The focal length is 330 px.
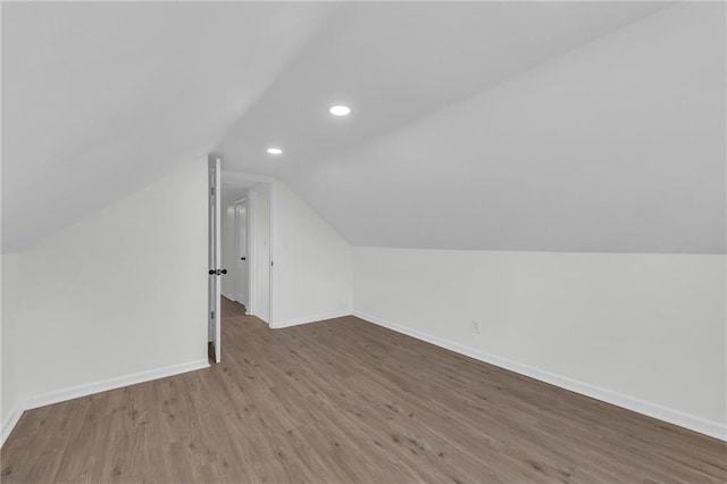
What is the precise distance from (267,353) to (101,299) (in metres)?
1.62

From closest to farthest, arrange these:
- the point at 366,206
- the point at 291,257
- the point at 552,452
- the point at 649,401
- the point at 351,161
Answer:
1. the point at 552,452
2. the point at 649,401
3. the point at 351,161
4. the point at 366,206
5. the point at 291,257

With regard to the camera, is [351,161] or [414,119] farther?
[351,161]

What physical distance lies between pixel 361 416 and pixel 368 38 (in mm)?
2369

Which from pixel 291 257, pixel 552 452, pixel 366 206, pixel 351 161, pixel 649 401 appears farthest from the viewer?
pixel 291 257

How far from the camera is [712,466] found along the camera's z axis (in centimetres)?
189

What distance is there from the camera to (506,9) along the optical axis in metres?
1.34

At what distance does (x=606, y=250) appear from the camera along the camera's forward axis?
2.62 meters

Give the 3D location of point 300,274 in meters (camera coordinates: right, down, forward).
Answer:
(-0.92, 0.47, 4.87)

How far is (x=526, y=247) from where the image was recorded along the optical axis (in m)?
3.09

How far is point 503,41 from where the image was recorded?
1544 mm

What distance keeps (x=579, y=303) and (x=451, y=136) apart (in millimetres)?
1777

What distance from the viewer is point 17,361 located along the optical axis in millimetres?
2453

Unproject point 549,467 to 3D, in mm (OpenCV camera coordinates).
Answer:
(1051, 1276, 1886)

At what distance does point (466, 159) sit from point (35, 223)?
2.70m

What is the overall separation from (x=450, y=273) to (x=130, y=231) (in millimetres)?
3237

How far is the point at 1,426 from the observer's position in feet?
6.89

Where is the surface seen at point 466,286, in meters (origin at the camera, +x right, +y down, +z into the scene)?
(1.14, 0.50, 3.70)

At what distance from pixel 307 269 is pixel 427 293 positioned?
183 centimetres

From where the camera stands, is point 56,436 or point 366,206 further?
point 366,206

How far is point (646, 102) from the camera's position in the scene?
162 centimetres

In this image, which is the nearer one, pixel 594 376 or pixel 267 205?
pixel 594 376

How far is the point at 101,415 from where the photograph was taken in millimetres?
2406
